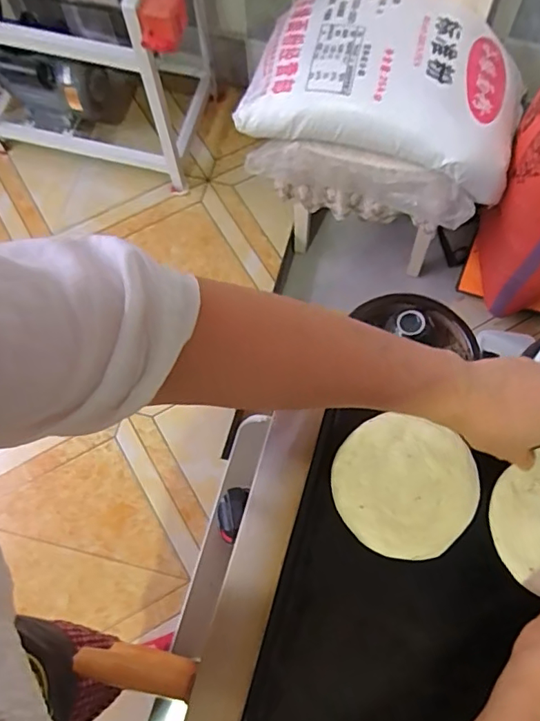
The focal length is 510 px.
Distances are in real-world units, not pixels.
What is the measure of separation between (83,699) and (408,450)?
1.899 feet

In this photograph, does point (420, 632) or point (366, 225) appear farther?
point (366, 225)

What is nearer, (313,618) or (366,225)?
(313,618)

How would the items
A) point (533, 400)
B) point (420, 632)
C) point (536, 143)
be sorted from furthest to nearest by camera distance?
point (536, 143), point (420, 632), point (533, 400)

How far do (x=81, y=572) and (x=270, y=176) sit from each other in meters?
1.096

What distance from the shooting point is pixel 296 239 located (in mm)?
1672

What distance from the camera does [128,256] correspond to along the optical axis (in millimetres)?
300

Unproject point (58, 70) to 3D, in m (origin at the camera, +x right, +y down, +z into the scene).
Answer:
(-0.547, -0.717, 1.591)

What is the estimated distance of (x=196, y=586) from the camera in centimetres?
58.9

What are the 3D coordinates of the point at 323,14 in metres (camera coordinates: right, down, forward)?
(0.133, -0.751, 1.366)

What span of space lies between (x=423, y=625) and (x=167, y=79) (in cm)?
186.2

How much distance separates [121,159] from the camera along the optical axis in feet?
5.602

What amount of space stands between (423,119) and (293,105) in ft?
0.955

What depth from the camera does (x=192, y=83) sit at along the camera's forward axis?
6.208 ft

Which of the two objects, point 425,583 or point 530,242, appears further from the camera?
point 530,242

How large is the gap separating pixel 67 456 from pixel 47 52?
0.978 m

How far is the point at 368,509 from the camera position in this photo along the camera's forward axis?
42.3cm

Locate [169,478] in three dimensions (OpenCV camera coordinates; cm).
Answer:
(-26.4, 33.1, 134.2)

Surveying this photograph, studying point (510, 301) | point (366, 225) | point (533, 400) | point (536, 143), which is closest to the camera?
point (533, 400)

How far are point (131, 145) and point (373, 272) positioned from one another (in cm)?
82.0

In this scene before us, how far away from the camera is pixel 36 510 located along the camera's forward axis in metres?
1.307

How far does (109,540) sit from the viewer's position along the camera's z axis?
1.264 meters

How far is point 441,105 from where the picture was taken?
126.1cm
